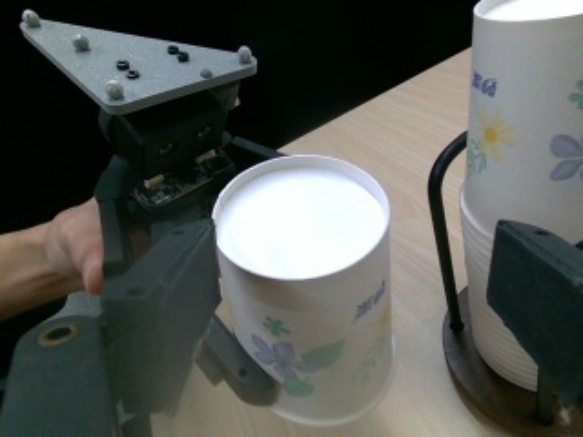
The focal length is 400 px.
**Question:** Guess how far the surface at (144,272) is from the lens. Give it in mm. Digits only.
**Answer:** 71

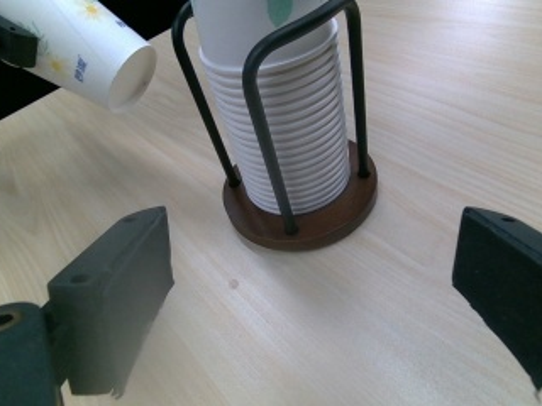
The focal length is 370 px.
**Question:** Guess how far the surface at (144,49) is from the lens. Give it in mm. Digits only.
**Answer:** 240

